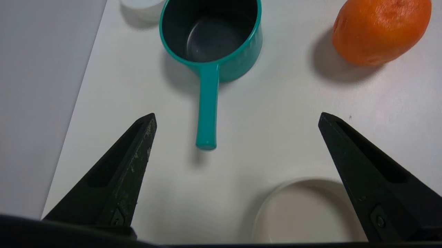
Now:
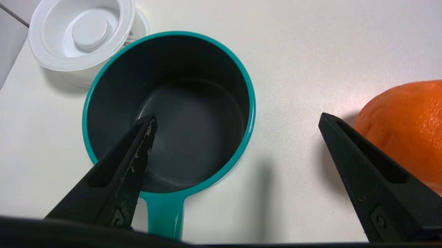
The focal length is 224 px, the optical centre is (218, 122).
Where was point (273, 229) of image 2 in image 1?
[277, 103]
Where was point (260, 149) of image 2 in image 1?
[270, 54]
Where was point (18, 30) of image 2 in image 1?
out of view
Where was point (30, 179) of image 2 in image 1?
[122, 83]
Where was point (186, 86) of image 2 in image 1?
[219, 16]
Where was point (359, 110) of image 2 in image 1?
hidden
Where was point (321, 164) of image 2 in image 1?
[312, 60]
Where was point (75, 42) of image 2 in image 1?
out of view
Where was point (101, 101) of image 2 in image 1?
[168, 20]
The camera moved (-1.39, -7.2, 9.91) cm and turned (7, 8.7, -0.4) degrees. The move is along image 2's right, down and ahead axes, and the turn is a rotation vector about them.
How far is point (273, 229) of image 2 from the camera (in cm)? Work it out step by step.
Match in image 1: (277, 103)
Lens distortion: small
Corrected for the turn = (277, 103) rotated by (-7, -8.7, 0.4) degrees = (242, 131)
Disparity in y = 131 - 229 = -98 px
Pixels from centre = 131 - 122 = 9 px
Depth = (focal length * move down - pixels from centre * move ahead) / disparity = (224 * (-7.2) - 9 * 9.91) / (-98) = (-1612.8 - 89.19) / (-98) = -1701.99 / (-98) = 17.4 cm
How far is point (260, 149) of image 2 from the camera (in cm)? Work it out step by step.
Match in image 1: (270, 54)
Lens distortion: small
Corrected for the turn = (270, 54) rotated by (-7, -8.7, 0.4) degrees = (234, 84)
Disparity in y = 84 - 149 = -65 px
Pixels from centre = 84 - 122 = -38 px
Depth = (focal length * move down - pixels from centre * move ahead) / disparity = (224 * (-7.2) - (-38) * 9.91) / (-65) = (-1612.8 - (-376.58)) / (-65) = -1236.22 / (-65) = 19.0 cm
